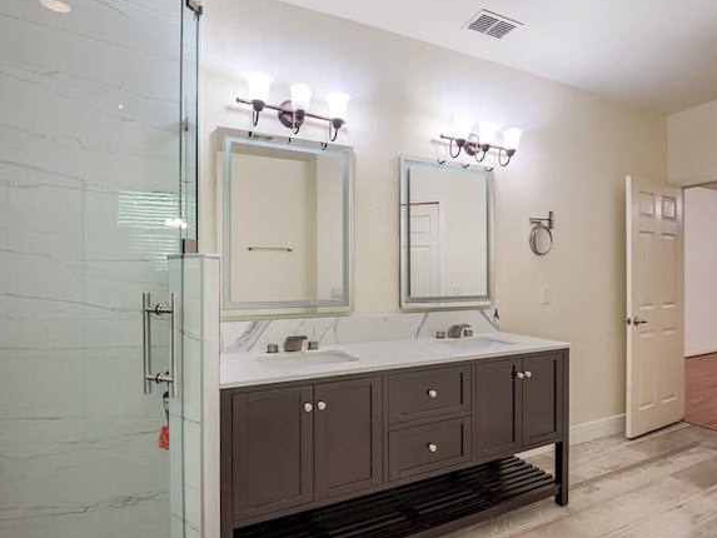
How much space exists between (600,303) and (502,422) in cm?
171

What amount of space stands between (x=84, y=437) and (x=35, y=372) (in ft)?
0.98

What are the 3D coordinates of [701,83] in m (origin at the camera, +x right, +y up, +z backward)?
(2.49, 1.35, -3.00)

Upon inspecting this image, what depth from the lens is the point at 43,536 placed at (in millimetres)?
1519

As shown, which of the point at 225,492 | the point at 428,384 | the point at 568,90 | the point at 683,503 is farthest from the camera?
the point at 568,90

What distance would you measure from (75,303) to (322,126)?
1.40 meters

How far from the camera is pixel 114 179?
5.35ft

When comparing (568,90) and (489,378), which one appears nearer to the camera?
(489,378)

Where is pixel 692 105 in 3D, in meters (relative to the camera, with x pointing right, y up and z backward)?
(2.72, 1.33, -3.36)

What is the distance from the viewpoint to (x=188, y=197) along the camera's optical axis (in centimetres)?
160

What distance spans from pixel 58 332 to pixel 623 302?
145 inches

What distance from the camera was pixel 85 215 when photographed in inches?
61.5

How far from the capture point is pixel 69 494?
1547 mm

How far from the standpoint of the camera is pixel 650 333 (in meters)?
3.19

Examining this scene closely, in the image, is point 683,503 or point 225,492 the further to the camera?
point 683,503

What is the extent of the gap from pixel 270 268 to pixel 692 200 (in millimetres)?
6415

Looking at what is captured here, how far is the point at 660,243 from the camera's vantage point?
3.28 metres

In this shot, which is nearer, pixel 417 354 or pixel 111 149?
pixel 111 149

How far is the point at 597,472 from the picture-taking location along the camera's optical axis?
254 centimetres

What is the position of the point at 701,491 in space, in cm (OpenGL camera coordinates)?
(196, -127, -229)

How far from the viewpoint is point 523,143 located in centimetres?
285

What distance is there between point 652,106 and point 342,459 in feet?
12.1

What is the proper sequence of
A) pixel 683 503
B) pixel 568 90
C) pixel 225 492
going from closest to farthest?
pixel 225 492 < pixel 683 503 < pixel 568 90
